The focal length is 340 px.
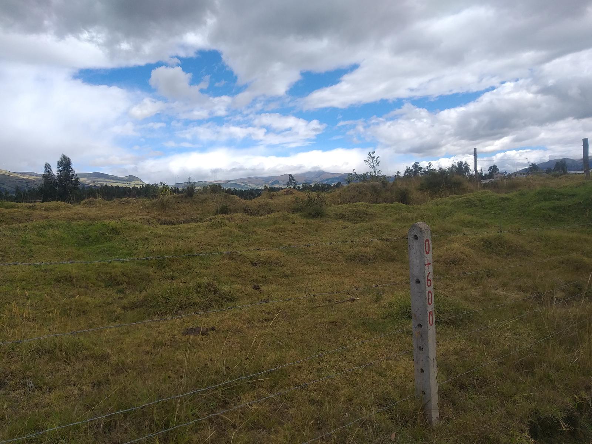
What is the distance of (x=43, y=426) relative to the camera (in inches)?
93.7

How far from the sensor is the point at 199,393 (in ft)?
8.78

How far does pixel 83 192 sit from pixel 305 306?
74.3 ft

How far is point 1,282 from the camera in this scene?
5.16 meters

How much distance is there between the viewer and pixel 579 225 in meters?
9.24

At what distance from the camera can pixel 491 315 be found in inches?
178

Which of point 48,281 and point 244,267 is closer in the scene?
point 48,281

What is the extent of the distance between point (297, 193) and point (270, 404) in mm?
15113

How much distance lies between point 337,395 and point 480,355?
1583 mm

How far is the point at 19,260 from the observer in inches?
238

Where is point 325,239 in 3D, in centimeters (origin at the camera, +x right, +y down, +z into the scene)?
(82, 50, 966)

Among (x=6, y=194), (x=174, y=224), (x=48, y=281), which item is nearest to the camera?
(x=48, y=281)

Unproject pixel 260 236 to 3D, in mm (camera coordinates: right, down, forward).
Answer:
(-956, 395, 9273)

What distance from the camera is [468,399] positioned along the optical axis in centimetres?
272

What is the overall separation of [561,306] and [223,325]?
4.46 meters

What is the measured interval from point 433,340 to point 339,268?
5.09m

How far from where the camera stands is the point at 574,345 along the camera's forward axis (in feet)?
11.0

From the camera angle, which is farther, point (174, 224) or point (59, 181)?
point (59, 181)

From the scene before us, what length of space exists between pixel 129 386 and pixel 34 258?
4982mm

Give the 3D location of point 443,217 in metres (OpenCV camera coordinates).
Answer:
(5.00, -0.14, 11.62)

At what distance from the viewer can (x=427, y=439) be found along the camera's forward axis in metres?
2.28

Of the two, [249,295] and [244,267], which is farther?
[244,267]

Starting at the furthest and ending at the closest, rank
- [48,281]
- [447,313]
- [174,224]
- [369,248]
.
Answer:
[174,224] > [369,248] > [48,281] > [447,313]
